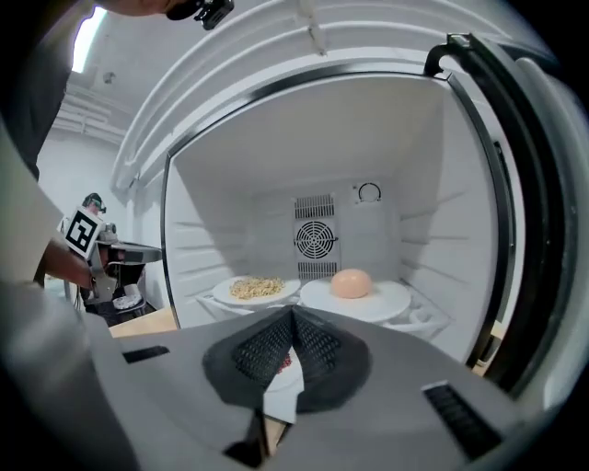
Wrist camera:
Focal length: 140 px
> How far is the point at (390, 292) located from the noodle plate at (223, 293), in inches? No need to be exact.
About 11 in apart.
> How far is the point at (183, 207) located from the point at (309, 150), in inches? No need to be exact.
About 9 in apart.
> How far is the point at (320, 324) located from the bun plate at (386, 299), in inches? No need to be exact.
About 6 in apart.
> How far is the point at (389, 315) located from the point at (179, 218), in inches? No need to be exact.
About 13 in apart.
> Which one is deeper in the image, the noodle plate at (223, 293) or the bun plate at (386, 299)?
Farther: the noodle plate
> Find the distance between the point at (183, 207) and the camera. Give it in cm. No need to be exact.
I'd estimate 19 cm.
